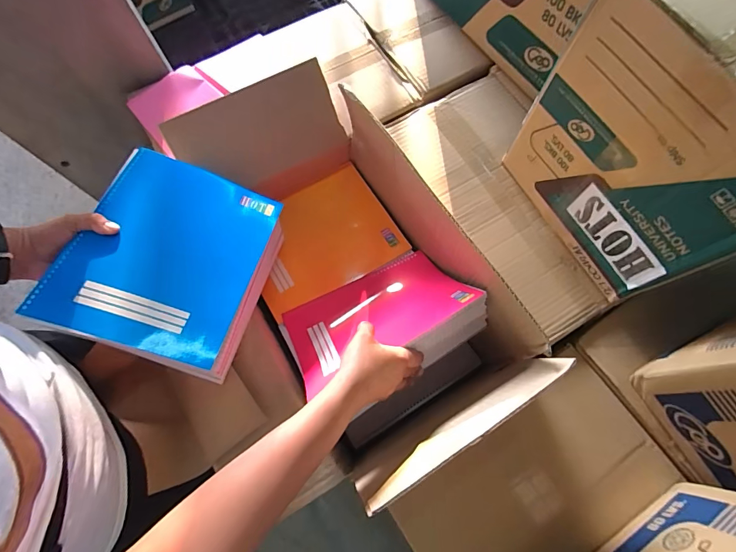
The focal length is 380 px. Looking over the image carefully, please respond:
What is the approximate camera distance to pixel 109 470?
36.7cm

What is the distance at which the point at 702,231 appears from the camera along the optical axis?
0.378 meters

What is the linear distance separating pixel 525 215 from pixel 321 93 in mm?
368

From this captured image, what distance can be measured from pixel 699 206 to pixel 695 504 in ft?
1.065

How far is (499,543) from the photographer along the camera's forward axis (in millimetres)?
465

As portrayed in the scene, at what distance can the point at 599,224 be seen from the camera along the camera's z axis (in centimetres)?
49.4

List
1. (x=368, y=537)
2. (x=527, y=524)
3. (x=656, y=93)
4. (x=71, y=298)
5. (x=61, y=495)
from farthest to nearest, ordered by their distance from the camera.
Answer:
(x=368, y=537) > (x=527, y=524) > (x=71, y=298) > (x=656, y=93) > (x=61, y=495)

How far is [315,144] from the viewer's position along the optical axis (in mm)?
611

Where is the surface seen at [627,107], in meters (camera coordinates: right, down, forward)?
(0.266, -0.173, 0.389)

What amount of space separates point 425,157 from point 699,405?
0.485m

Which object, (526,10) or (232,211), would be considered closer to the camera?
(232,211)

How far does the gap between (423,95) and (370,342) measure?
47.3 centimetres

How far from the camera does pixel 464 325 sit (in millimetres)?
505

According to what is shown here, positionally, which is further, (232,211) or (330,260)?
(330,260)

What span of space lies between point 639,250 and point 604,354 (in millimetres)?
165

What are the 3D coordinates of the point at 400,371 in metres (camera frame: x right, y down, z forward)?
(0.037, 0.107, 0.427)

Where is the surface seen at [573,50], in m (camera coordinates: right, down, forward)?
(0.221, -0.243, 0.407)

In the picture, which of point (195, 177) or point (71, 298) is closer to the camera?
point (71, 298)

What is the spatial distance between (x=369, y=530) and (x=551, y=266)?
87.4cm

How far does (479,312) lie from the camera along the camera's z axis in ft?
1.647

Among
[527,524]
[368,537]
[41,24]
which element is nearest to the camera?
[527,524]

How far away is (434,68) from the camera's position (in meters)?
0.693

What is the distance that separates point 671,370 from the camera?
457 millimetres
